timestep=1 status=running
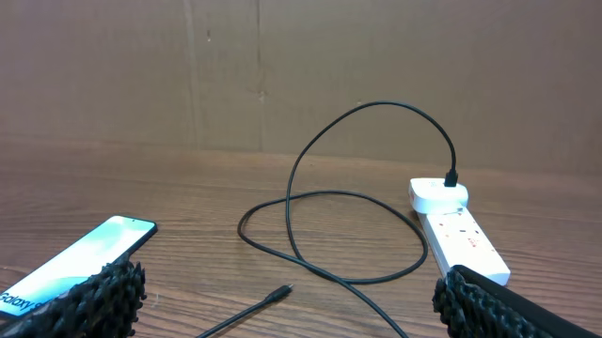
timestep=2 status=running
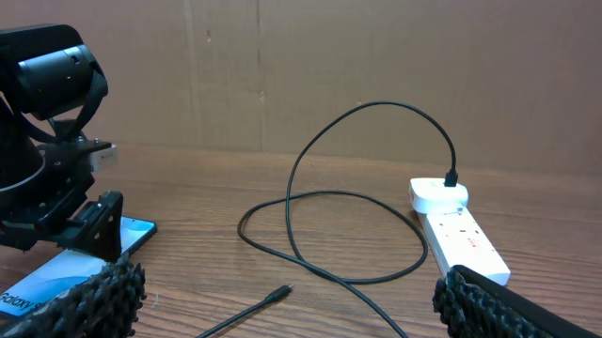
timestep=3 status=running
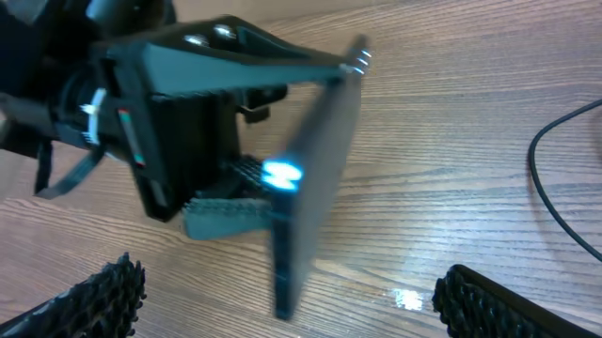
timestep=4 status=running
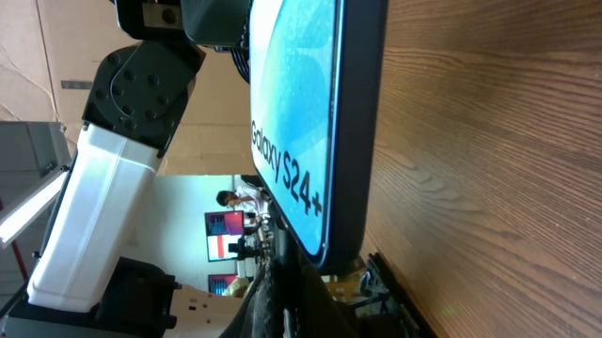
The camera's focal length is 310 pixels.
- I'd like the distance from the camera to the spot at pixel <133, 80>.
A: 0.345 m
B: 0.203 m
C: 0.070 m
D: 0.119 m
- B
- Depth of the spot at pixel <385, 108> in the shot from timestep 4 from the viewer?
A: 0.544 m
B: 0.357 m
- A
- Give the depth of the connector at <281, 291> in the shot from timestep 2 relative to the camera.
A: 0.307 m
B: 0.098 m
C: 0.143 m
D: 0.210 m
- A
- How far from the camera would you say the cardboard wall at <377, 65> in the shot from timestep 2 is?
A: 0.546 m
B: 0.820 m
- A
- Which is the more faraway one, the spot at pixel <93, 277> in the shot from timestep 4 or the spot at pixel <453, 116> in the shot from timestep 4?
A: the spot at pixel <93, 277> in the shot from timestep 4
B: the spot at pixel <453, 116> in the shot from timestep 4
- B
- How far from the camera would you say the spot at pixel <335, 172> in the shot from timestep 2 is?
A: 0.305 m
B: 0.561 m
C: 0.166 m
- B
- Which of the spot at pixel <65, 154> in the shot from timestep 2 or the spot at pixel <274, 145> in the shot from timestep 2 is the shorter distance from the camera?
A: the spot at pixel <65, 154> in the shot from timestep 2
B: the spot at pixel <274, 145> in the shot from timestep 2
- A
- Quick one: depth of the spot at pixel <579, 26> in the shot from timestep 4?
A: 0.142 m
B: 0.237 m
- B
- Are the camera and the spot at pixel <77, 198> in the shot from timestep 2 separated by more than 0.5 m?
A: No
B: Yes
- A
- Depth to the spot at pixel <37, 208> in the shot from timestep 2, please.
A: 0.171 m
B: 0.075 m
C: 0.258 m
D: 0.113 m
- C
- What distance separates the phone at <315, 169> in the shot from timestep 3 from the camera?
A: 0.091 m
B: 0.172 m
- A
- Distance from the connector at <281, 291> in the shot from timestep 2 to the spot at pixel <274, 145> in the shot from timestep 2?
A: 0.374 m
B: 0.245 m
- A
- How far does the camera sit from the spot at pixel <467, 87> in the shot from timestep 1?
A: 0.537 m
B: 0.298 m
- A
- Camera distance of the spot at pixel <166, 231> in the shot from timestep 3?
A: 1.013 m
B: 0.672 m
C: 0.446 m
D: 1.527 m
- C
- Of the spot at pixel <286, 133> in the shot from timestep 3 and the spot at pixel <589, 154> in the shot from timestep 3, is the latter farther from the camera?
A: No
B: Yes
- A
